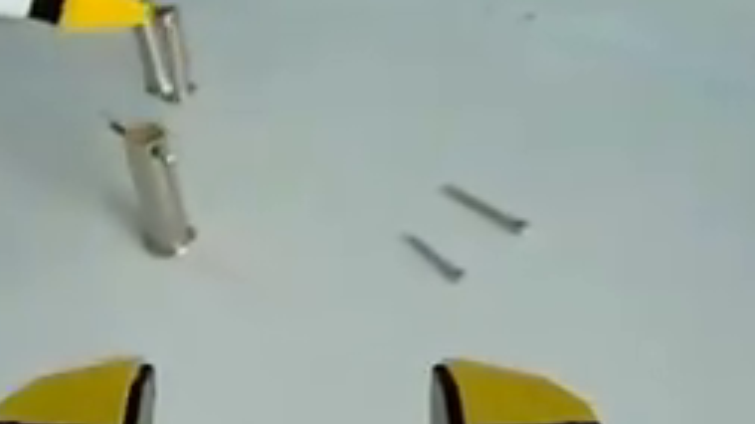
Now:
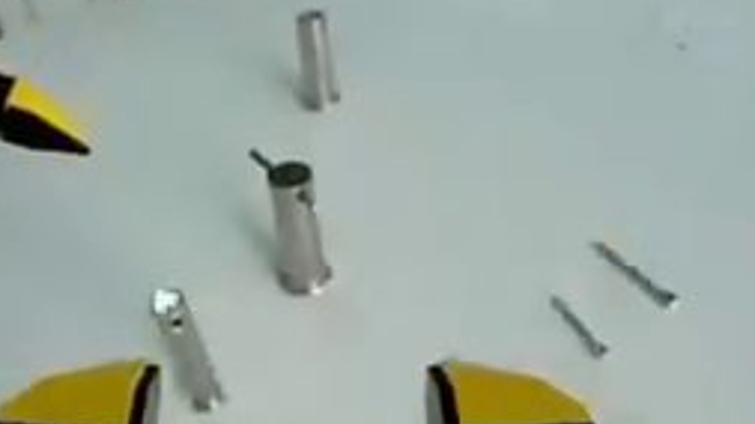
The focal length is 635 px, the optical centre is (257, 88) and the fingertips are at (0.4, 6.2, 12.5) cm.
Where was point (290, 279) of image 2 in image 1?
[156, 242]
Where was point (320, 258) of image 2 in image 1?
[183, 221]
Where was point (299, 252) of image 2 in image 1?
[163, 218]
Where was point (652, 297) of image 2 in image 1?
[503, 226]
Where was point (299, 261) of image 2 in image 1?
[163, 226]
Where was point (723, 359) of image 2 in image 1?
[584, 277]
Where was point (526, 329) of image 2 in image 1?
[383, 265]
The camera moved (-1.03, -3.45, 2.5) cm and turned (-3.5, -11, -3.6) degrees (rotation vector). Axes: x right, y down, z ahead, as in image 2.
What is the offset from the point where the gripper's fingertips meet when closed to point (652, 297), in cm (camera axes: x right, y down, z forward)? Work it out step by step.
Match in image 1: (503, 226)
Lens distortion: too large to triangulate
Depth: about 23.8 cm
Right of the camera: about 18.0 cm
Down from the camera: about 9.5 cm
From the fingertips = (right, down, depth) - fingertips = (18.0, 9.5, 23.8) - (0.4, 6.2, 12.5) = (17.6, 3.3, 11.3) cm
Would closing now pinch that exact spot? no
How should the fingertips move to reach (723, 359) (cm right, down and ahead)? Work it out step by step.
Match in image 1: (584, 277)
Lens distortion: too large to triangulate
Depth: about 19.8 cm
Right of the camera: about 19.9 cm
Down from the camera: about 11.6 cm
From the fingertips = (right, down, depth) - fingertips = (19.9, 11.6, 19.8) - (0.4, 6.2, 12.5) = (19.5, 5.4, 7.3) cm
Would closing now pinch that exact spot? no
